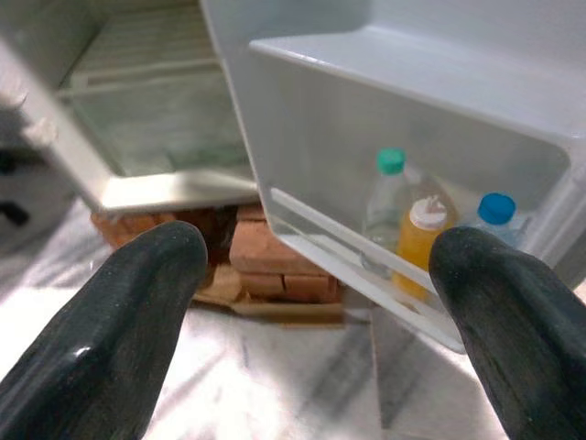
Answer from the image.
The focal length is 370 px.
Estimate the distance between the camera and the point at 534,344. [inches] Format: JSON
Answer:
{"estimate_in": 2.4}
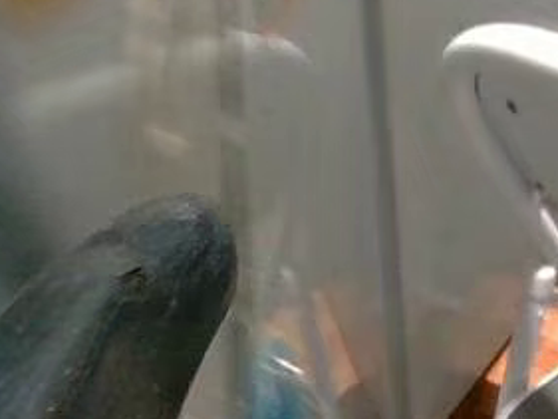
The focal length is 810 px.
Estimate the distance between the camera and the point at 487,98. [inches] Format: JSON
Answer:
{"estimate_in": 15.9}
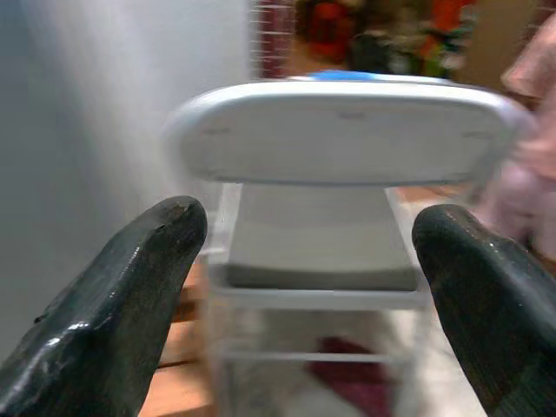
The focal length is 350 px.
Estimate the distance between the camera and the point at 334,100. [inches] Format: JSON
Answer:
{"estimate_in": 14.5}
